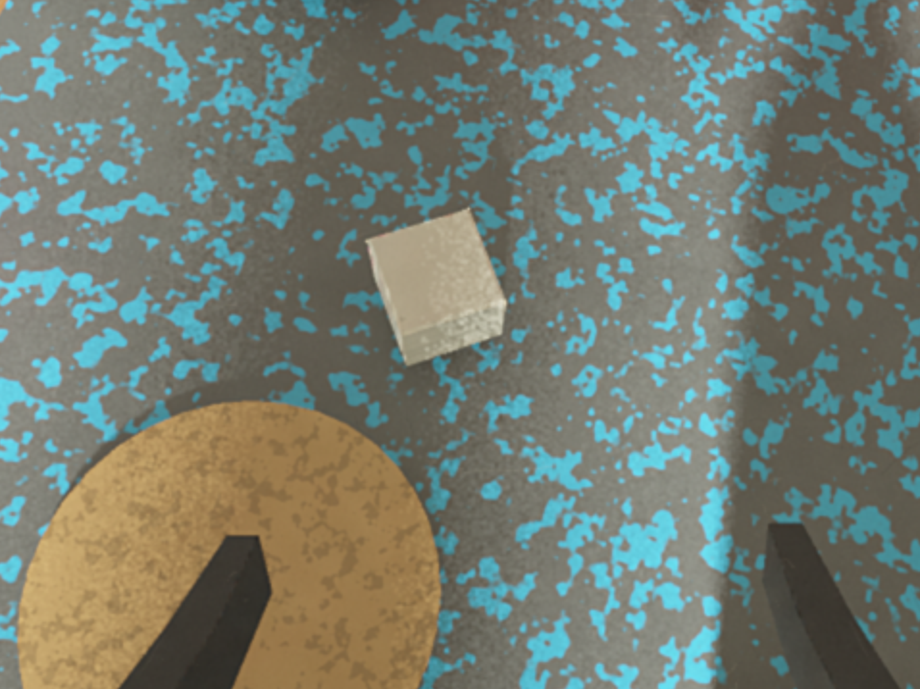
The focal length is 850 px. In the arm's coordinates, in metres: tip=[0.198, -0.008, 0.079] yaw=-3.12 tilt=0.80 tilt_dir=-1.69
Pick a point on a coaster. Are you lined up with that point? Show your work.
Coaster: at (314, 628)
Spot straight below the gripper: (491, 580)
Offset right in the image ≈ -0.042 m
Offset up in the image ≈ -0.010 m
Image right, in the arm's axes = (cos(yaw), sin(yaw)) = (cos(-3.12), sin(-3.12)) = (-1.000, -0.022)
Image up, in the arm's axes = (-sin(yaw), cos(yaw)) = (0.022, -1.000)
Move = offset right × image right + offset up × image up = -0.042 × (-1.000, -0.022) + (-0.010) × (0.022, -1.000) = (0.042, 0.011) m
Target = tip + move = (0.198, -0.008) + (0.042, 0.011) = (0.240, 0.003) m
Distance to move = √(0.042² + 0.011²) = 0.043 m
Lined up (within 0.02 m)? 0.043 ≥ 0.02, so no
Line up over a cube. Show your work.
Cube: at (437, 285)
Spot straight below the gripper: (491, 580)
Offset right in the image ≈ -0.015 m
Offset up in the image ≈ 0.069 m
Image right, in the arm's axes = (cos(yaw), sin(yaw)) = (cos(-3.12), sin(-3.12)) = (-1.000, -0.022)
Image up, in the arm's axes = (-sin(yaw), cos(yaw)) = (0.022, -1.000)
Move = offset right × image right + offset up × image up = -0.015 × (-1.000, -0.022) + 0.069 × (0.022, -1.000) = (0.017, -0.069) m
Target = tip + move = (0.198, -0.008) + (0.017, -0.069) = (0.215, -0.077) m
Distance to move = √(0.017² + (-0.069)²) = 0.071 m
Already lined up (within 0.02 m)? 0.071 ≥ 0.02, so no
